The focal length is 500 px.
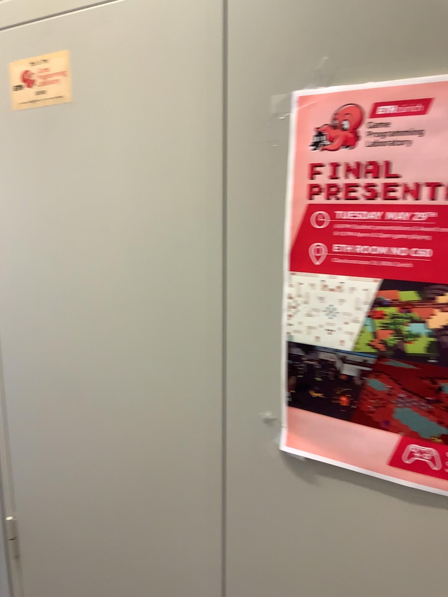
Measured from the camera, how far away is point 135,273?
70cm

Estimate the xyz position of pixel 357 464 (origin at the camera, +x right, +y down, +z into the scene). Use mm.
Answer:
(154, 199, 576)

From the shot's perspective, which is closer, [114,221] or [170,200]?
[170,200]

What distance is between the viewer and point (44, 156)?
0.76m

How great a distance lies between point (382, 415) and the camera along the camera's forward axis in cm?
55

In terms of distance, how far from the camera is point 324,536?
0.62 metres

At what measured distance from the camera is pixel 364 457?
57cm

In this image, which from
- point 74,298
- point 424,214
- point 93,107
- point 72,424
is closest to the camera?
point 424,214

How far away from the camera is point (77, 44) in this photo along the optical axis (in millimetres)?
688

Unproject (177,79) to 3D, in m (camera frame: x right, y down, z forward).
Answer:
(-0.06, -0.26, 0.61)

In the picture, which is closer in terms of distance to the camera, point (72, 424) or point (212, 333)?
point (212, 333)

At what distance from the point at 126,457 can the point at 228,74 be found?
0.57 m

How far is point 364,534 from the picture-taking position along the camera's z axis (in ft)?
1.94

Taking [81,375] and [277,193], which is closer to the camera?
[277,193]

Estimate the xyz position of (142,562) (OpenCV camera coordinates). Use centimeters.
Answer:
(-13, 43, 80)

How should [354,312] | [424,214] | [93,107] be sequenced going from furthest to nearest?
[93,107] → [354,312] → [424,214]

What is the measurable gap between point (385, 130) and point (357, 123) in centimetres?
3

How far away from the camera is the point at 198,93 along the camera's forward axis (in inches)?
23.7

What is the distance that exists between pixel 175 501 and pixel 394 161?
1.84 feet

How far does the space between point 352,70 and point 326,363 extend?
0.31m

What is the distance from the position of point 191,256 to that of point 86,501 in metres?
0.48

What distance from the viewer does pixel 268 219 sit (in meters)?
0.58

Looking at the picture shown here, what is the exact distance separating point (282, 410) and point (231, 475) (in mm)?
135
